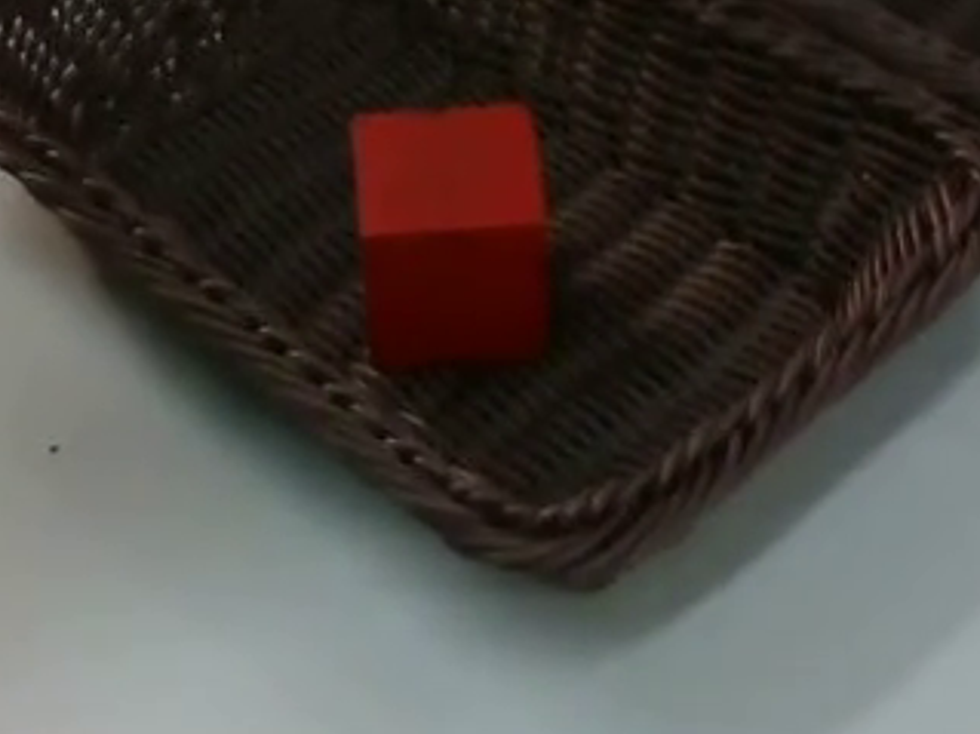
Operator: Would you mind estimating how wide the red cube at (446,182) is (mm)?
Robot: 49 mm
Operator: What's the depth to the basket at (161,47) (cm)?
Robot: 60.6 cm
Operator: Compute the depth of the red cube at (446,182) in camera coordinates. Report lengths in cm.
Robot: 49.0 cm
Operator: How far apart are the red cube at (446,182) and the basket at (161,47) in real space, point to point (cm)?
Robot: 15.6 cm
